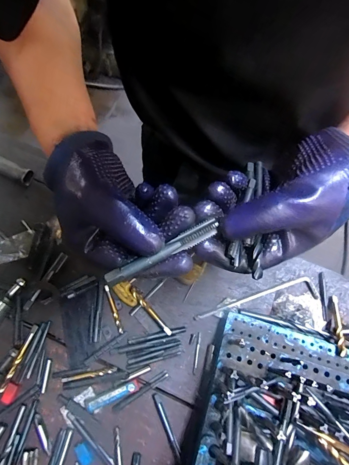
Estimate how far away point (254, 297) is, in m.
0.396
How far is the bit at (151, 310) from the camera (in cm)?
39.1
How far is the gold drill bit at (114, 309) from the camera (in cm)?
39.8
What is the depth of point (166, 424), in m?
0.345
